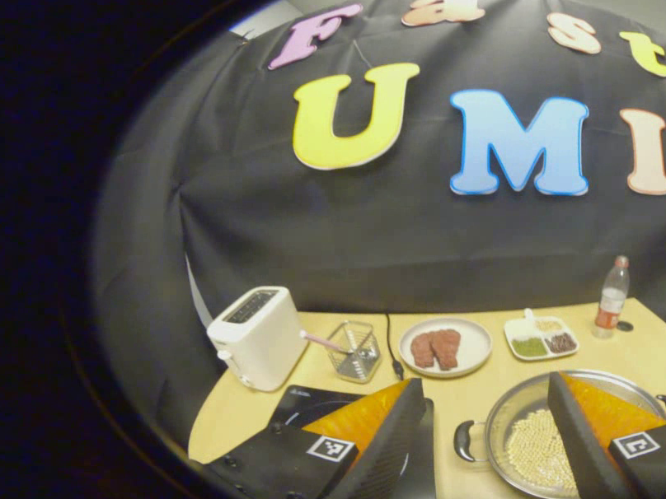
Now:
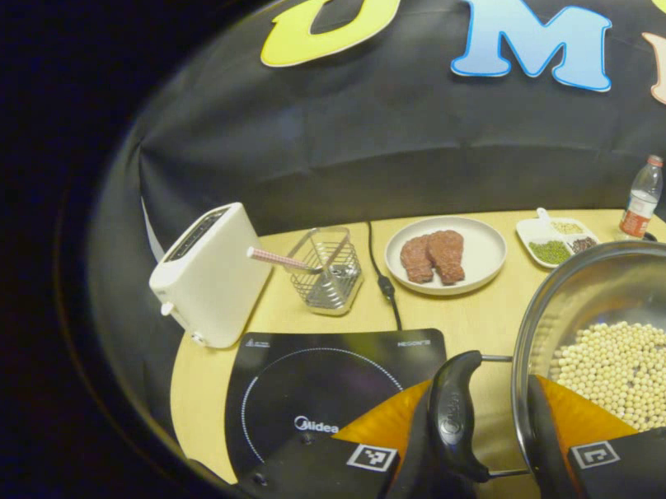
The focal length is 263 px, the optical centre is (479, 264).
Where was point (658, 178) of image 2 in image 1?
[625, 276]
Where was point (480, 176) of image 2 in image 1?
[477, 283]
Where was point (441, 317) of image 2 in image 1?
[436, 392]
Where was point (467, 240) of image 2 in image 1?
[463, 337]
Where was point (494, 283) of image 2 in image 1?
[479, 371]
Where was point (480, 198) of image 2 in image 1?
[477, 300]
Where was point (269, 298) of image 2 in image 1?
[307, 363]
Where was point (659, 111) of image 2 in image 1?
[636, 200]
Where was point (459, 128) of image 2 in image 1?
[459, 245]
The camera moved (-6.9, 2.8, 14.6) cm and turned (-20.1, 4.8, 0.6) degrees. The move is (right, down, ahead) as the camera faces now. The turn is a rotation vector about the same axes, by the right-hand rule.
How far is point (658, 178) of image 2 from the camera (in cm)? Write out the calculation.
In image 1: (625, 276)
Lens distortion: too large to triangulate
Depth ≈ 43.0 cm
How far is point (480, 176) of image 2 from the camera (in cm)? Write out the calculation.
In image 1: (477, 283)
Lens distortion: too large to triangulate
Depth ≈ 55.8 cm
